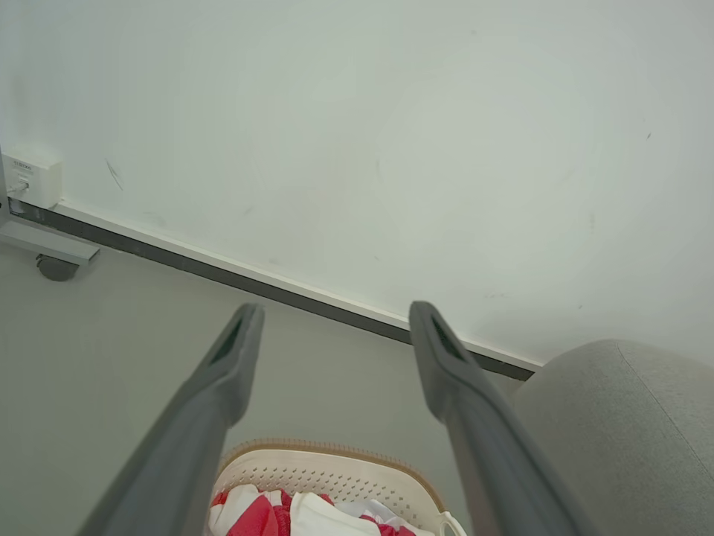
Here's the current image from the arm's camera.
Is point [693, 254] nearer the camera than point [491, 138], or is it the reverse?

Point [491, 138].

Is point [172, 376] nearer the camera than point [286, 362], or is it the reverse?

Point [172, 376].

What depth would a depth sensor at the camera report for point [76, 62] (millimetres)?

573 mm.

Can you tell how far point [712, 35] is from the camera (millimetres)?

566 mm.

Distance between point [712, 35] and point [693, 254] please
(in millimetres)

411 mm.

